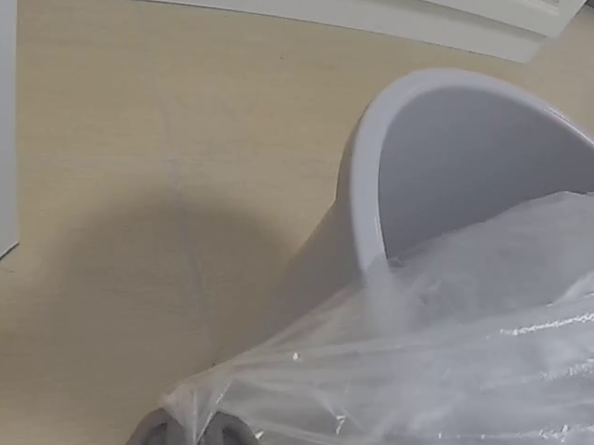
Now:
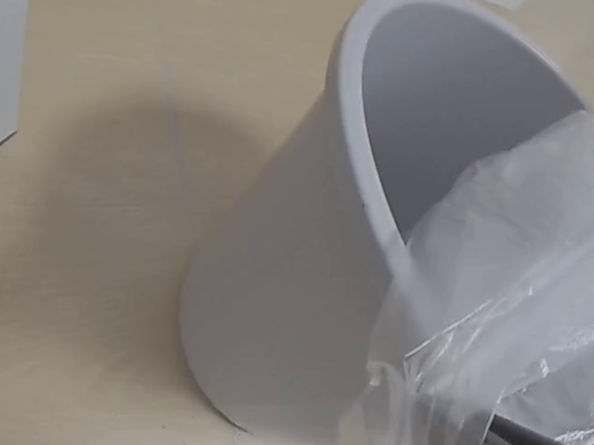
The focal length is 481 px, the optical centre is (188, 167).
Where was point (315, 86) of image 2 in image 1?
[331, 176]
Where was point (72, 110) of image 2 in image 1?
[77, 216]
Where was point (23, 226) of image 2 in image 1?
[28, 345]
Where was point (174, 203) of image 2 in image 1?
[189, 311]
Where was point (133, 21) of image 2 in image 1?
[137, 118]
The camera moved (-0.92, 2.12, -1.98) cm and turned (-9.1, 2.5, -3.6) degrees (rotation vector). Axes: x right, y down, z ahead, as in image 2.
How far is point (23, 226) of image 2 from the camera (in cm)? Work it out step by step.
In image 1: (28, 345)
Lens distortion: too large to triangulate
Estimated depth ≈ 33.7 cm
